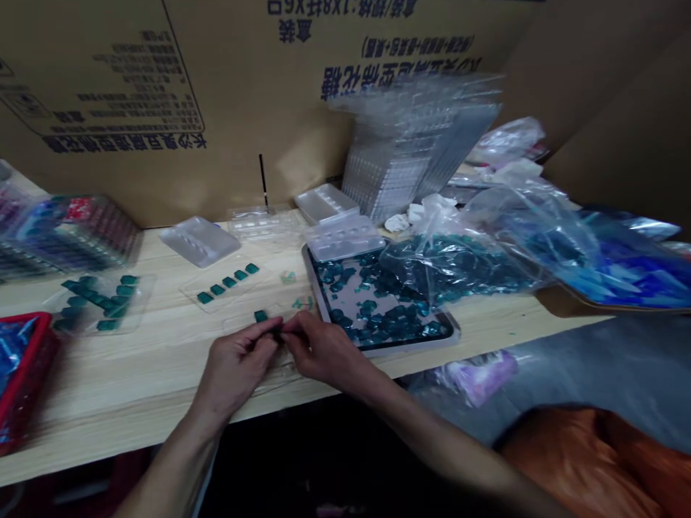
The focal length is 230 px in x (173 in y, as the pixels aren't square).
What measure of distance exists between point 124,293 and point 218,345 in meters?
0.29

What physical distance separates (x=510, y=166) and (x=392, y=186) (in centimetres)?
53.1

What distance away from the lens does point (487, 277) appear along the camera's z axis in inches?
17.49

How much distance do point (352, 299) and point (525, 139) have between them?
0.89 meters

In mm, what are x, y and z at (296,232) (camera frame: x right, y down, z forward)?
(-110, -80, 510)

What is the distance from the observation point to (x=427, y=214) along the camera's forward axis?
21.57 inches

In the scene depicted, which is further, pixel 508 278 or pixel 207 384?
pixel 508 278

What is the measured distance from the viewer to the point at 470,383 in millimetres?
485

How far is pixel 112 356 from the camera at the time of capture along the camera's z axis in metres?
0.28

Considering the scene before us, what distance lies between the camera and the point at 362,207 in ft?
1.75

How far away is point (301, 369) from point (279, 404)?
108 mm

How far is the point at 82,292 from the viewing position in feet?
1.01

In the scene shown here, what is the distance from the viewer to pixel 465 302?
0.45m

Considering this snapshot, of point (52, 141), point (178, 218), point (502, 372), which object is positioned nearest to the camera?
point (52, 141)

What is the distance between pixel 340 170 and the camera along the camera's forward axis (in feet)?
1.88

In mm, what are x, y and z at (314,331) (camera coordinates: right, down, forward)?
(-36, 110, 261)

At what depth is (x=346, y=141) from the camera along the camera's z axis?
1.685 feet

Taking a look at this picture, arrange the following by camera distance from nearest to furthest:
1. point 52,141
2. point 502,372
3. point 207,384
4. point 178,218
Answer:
point 207,384 → point 52,141 → point 178,218 → point 502,372

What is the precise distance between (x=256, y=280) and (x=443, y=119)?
476 millimetres

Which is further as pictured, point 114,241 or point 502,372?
point 502,372

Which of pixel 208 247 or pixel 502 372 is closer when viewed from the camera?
pixel 208 247

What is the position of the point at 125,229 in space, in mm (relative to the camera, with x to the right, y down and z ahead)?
(-455, -83, 404)

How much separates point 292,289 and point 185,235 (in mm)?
286
